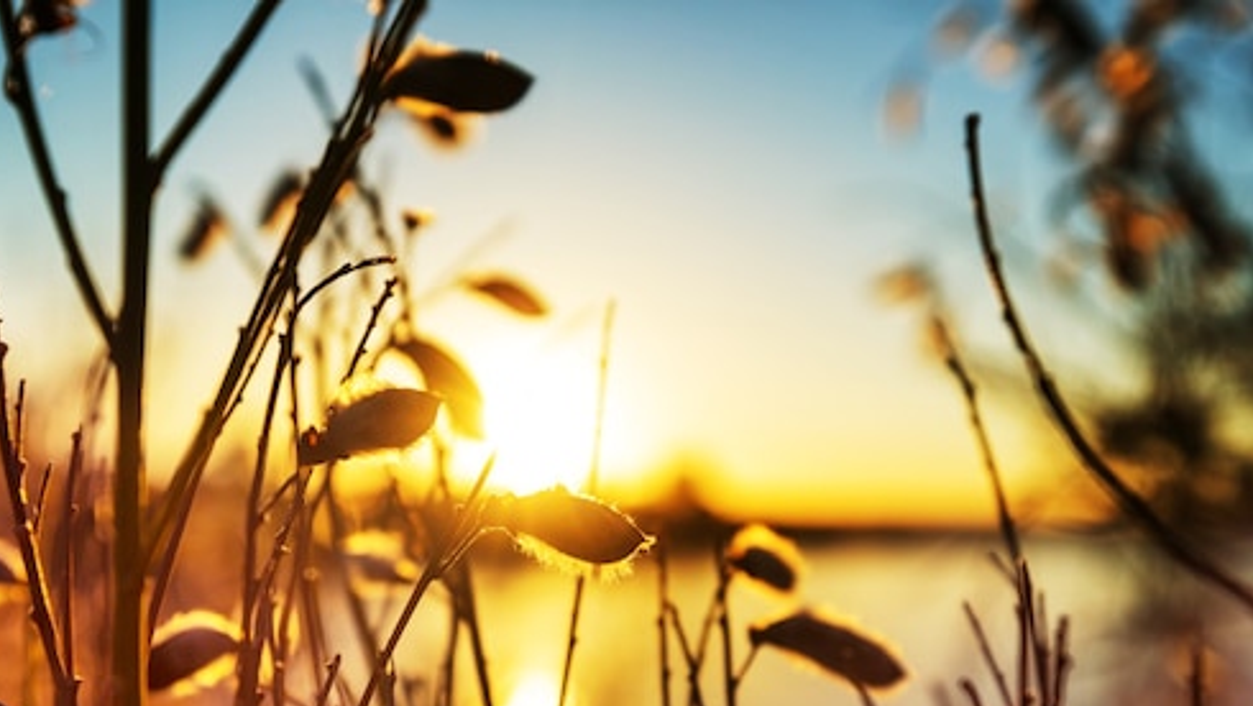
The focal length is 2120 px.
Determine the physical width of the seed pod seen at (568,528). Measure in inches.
0.7 in
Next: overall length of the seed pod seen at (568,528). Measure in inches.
1.7 in
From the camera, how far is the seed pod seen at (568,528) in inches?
21.7 in
